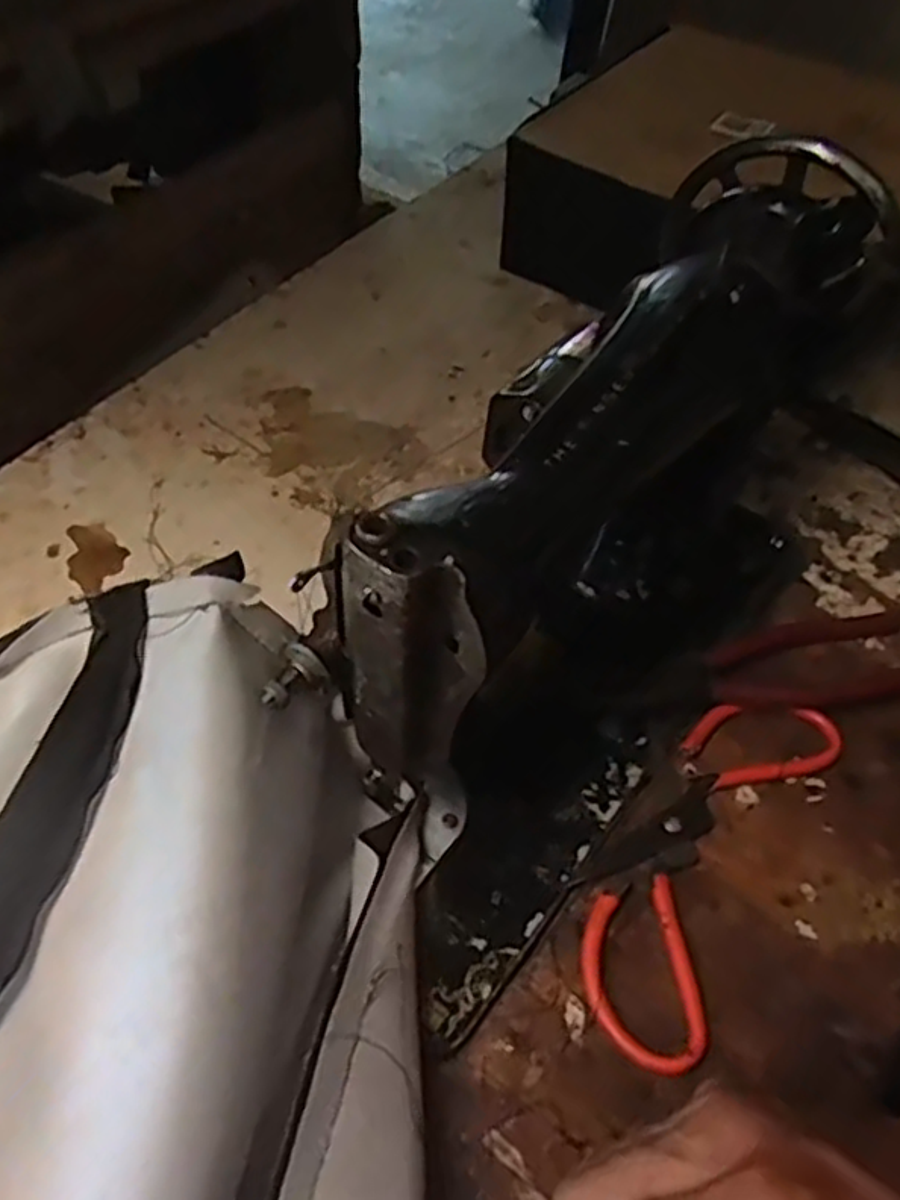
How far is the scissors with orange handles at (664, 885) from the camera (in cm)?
44.4
